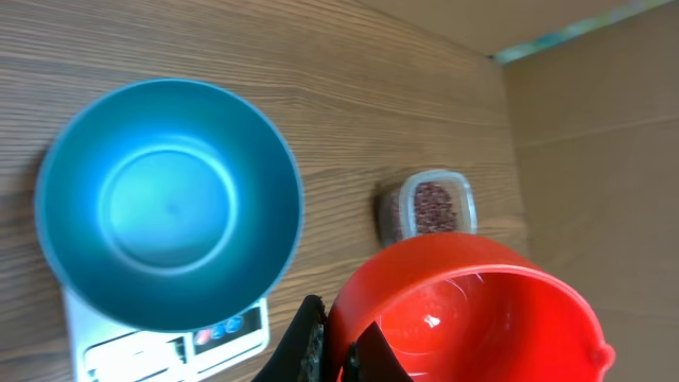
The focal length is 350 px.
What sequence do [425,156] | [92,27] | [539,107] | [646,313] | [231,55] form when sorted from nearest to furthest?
[92,27] < [231,55] < [425,156] < [646,313] < [539,107]

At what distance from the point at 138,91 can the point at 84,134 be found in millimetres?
40

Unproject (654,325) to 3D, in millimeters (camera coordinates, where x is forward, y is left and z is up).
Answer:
(647, -593, -253)

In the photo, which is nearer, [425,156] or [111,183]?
[111,183]

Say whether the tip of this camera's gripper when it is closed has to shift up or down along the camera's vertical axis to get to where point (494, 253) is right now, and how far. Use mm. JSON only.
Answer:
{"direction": "up", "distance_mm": 18}

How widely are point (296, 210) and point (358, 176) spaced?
0.204 m

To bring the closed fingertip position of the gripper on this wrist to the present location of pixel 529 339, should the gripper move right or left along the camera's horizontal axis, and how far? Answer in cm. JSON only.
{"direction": "right", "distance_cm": 6.3}

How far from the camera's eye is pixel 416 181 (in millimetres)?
438

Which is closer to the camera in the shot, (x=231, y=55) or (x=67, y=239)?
(x=67, y=239)

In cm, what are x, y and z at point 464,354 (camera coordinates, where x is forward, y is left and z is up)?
(12.6, -4.5, -6.0)

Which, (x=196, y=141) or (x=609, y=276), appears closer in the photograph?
(x=196, y=141)

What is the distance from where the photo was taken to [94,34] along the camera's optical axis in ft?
0.936

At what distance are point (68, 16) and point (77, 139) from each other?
0.487 ft

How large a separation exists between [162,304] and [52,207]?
0.312 feet

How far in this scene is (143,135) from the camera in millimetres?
254

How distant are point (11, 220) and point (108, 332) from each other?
104mm

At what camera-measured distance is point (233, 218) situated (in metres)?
0.310

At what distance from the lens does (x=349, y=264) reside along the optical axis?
1.463 ft

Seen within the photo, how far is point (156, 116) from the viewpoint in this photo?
247mm

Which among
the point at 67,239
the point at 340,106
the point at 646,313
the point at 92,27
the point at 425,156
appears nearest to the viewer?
the point at 67,239

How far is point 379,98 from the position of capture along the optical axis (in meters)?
0.522

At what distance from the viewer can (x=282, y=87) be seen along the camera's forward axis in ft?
1.334

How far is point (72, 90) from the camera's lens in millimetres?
272

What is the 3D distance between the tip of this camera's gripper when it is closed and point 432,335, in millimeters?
50

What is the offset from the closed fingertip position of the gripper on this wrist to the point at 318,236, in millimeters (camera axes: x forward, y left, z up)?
(323, 26, -20)

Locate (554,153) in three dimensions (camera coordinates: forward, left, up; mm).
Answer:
(758, -473, 85)

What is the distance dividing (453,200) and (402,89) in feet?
0.647
